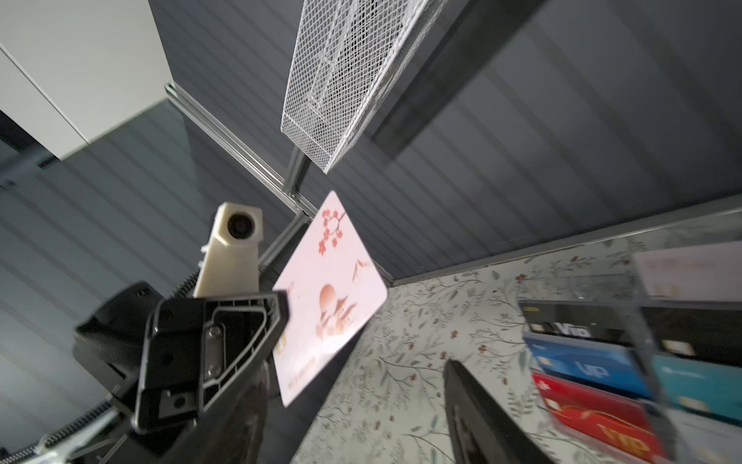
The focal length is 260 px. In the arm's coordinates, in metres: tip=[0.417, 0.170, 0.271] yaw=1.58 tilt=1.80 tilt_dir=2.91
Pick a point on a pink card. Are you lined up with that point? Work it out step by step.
Pink card: at (333, 297)
Where the gripper would land if lowered straight down: below the picture
Gap right in the picture ≈ 0.010 m
Gap up in the picture ≈ 0.014 m
Picture right, in the arm's axes = (cos(yaw), sin(yaw)) = (cos(1.58), sin(1.58)) = (-0.009, 1.000)
Picture up, in the arm's axes = (-sin(yaw), cos(yaw)) = (-1.000, -0.009)
Move = gap right * picture right + gap up * picture up = 0.010 * (-0.009, 1.000) + 0.014 * (-1.000, -0.009) = (-0.014, 0.010) m
Goal = tip + move = (0.417, 0.170) + (-0.014, 0.010) = (0.403, 0.180) m
Length of the move = sqrt((-0.014)^2 + 0.010^2) = 0.017 m
Lined up (within 0.02 m)? 0.017 < 0.02, so yes
